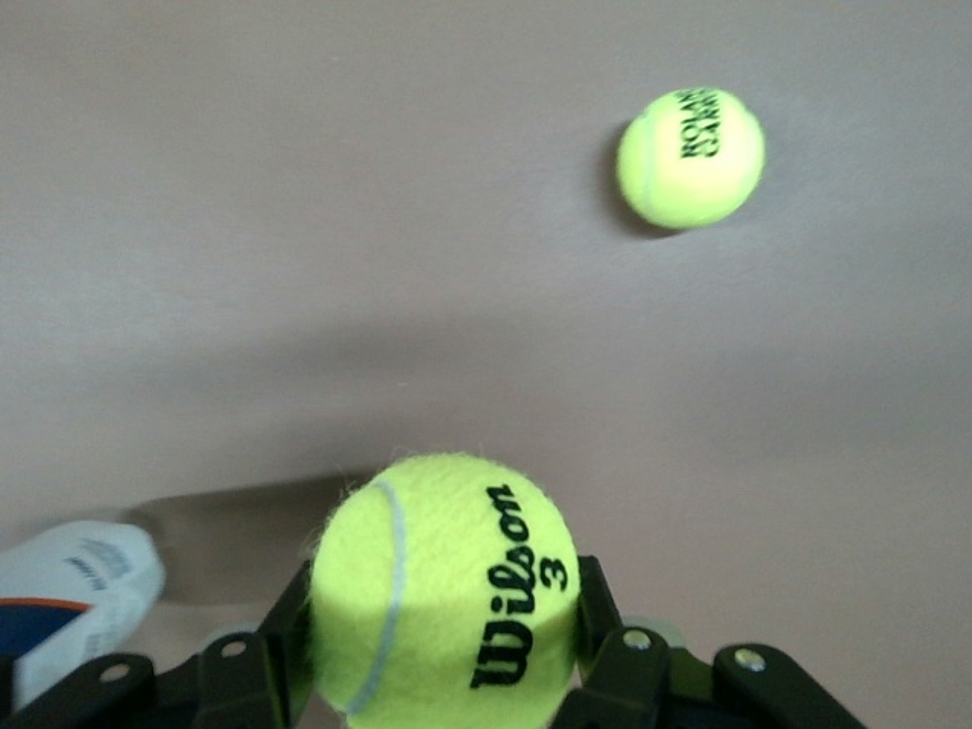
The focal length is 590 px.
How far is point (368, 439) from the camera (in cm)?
36.2
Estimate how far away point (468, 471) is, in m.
0.14
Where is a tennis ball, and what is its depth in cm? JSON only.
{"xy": [447, 576], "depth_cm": 11.5}
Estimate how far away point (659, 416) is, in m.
0.35
